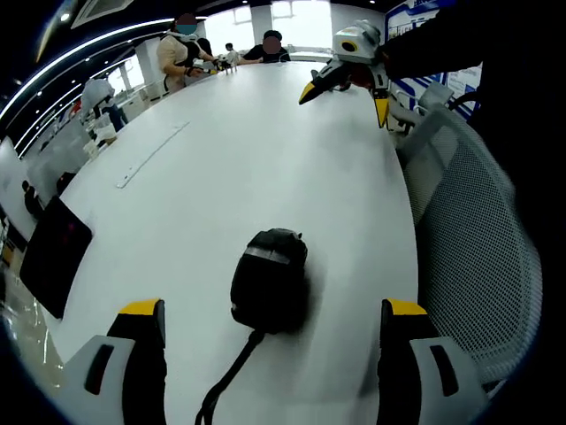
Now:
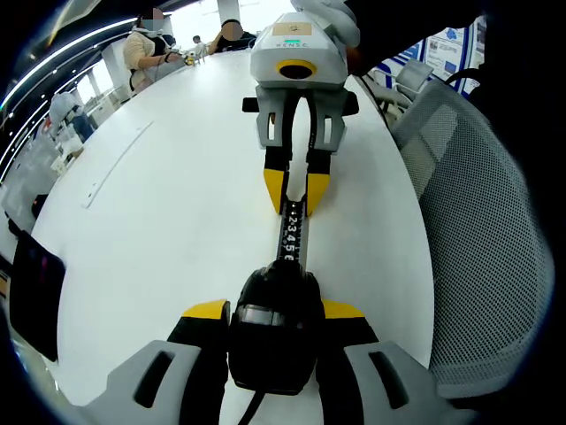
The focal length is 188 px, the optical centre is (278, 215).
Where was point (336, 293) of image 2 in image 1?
[328, 268]
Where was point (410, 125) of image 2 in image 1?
[414, 144]
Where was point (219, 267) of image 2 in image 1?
[239, 238]
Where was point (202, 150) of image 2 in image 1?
[234, 151]
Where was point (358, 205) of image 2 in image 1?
[356, 205]
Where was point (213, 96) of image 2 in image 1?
[246, 105]
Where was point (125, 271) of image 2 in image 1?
[156, 236]
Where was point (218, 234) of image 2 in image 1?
[242, 214]
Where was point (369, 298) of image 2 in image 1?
[356, 277]
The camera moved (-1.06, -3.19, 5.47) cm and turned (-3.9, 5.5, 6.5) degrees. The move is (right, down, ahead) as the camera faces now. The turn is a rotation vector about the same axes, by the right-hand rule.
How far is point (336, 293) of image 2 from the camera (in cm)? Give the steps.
Same point in image 1: (328, 268)
Lens distortion: too large to triangulate
Depth by eye: about 16.0 cm
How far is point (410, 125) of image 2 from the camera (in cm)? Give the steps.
Same point in image 1: (414, 144)
Lens distortion: too large to triangulate
Depth by eye: about 25.3 cm
